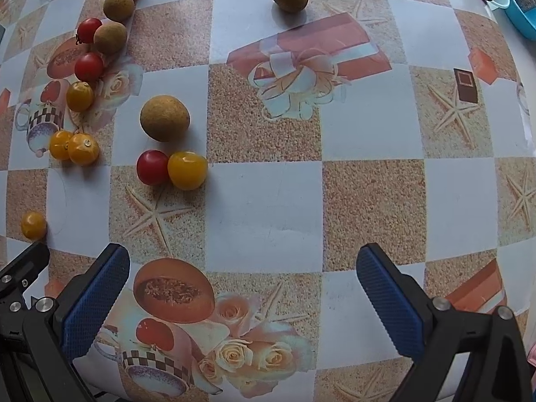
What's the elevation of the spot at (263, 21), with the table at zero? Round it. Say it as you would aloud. zero centimetres
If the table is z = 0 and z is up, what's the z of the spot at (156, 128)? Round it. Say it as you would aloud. two centimetres
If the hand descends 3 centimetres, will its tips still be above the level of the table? no
